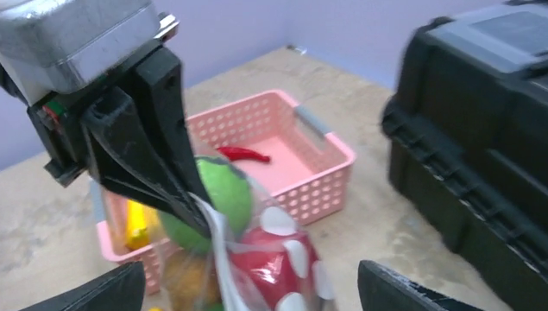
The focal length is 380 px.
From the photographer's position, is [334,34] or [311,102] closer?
[311,102]

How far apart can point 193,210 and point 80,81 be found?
126mm

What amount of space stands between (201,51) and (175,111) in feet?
2.138

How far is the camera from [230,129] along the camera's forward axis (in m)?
0.581

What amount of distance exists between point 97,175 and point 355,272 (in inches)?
11.97

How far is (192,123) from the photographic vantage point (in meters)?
0.550

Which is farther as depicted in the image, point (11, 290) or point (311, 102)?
point (311, 102)

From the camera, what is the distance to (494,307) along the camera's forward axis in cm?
37.2

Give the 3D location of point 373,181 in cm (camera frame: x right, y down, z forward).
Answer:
(13.7, 3.7, 52.7)

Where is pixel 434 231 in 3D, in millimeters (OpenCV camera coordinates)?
(191, 90, 451)

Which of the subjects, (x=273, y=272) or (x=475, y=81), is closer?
(x=273, y=272)

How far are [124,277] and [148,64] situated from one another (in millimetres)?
99

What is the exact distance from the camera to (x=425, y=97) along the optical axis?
1.302ft

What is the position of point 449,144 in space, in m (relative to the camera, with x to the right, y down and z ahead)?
(0.170, -0.010, 0.373)

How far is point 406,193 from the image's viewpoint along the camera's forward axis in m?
0.488

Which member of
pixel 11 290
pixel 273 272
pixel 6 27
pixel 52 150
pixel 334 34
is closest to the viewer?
pixel 6 27

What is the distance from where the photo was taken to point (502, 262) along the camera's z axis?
34.6 cm

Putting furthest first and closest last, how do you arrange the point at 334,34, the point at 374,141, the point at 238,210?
the point at 334,34 → the point at 374,141 → the point at 238,210

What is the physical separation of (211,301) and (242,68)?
2.184 feet

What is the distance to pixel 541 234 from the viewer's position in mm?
289

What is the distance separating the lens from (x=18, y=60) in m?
0.113

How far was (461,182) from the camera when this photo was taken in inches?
13.89

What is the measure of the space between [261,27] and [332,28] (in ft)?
0.564
